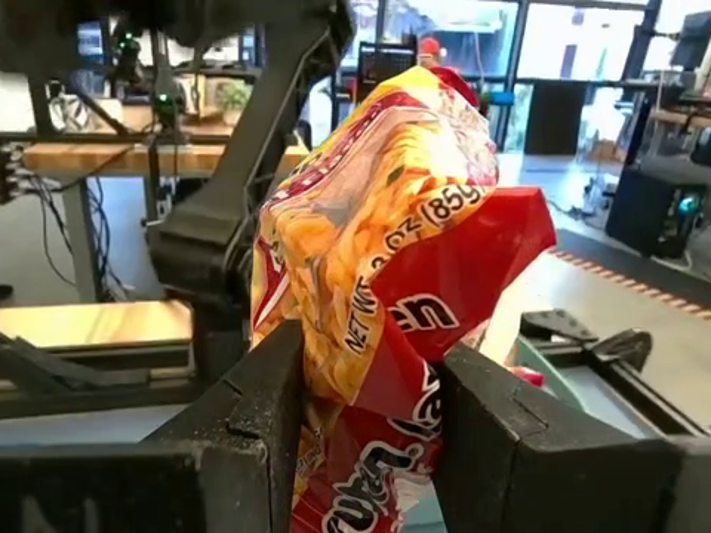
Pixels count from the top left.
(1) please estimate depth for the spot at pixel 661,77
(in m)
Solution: The camera is 3.56 m from the spot at pixel 661,77.
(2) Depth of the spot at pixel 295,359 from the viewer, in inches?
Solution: Maybe 3 in.
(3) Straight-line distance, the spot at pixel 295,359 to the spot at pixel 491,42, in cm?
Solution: I'd say 530 cm.
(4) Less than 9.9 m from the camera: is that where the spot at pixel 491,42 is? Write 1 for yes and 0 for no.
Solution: 1
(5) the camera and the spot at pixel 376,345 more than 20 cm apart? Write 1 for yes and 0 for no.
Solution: 0
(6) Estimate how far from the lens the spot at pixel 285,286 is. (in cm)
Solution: About 10 cm from the camera.
